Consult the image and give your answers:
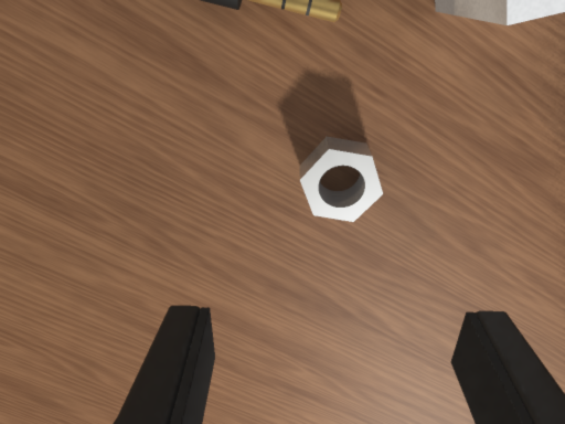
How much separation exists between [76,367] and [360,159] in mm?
179

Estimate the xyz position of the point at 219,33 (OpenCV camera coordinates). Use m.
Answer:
(-0.021, -0.058, 0.136)

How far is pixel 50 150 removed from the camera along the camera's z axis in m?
0.157

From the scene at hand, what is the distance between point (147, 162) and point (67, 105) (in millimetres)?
33

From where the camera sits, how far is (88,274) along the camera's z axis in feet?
0.606

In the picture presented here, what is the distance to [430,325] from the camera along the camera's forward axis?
192 millimetres

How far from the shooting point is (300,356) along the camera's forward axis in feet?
0.671

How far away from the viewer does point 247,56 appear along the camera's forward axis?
139 mm

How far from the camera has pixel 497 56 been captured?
0.136 meters

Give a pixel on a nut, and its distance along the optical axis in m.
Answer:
(347, 198), 0.155 m

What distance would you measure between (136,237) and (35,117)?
58 mm

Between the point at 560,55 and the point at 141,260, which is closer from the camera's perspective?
the point at 560,55

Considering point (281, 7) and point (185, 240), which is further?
point (185, 240)

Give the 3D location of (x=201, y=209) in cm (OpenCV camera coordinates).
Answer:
(-3.2, -0.1, 16.7)

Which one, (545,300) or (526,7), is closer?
(526,7)

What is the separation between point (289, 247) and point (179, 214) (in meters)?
0.047

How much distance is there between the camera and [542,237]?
0.168 m

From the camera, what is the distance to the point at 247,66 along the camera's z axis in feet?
0.460
